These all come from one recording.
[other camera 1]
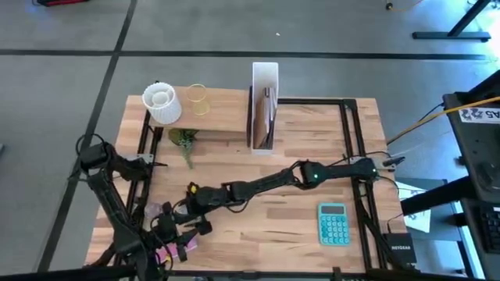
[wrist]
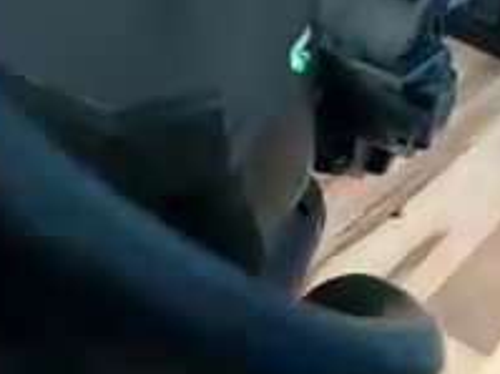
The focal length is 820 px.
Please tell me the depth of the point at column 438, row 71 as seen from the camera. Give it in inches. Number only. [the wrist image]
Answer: 9
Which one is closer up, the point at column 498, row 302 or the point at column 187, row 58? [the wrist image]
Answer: point at column 187, row 58
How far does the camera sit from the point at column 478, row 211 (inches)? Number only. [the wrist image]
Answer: 19
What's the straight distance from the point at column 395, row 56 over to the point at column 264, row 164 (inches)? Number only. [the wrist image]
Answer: 4
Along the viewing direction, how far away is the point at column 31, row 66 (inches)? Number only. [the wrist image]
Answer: 5
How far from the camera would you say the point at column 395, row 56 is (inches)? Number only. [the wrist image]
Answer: 9
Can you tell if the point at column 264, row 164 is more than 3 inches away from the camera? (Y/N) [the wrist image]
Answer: Y
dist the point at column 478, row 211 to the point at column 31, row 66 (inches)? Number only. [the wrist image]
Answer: 16
